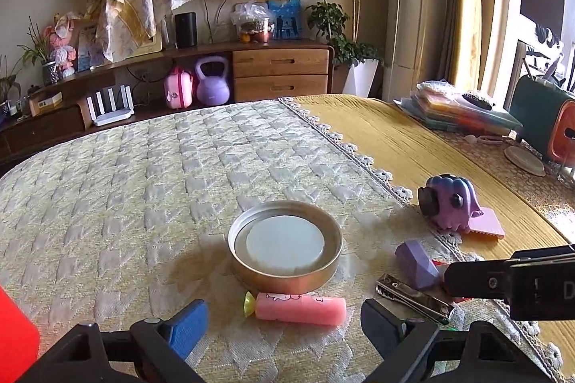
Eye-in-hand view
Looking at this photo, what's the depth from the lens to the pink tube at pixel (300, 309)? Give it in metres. 0.167 m.
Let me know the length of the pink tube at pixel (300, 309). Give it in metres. 0.058 m.
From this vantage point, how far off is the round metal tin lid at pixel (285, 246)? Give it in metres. 0.197 m.
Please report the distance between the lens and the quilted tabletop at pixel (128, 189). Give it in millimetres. 283 mm.
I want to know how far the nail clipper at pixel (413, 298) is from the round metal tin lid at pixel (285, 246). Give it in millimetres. 91 mm.
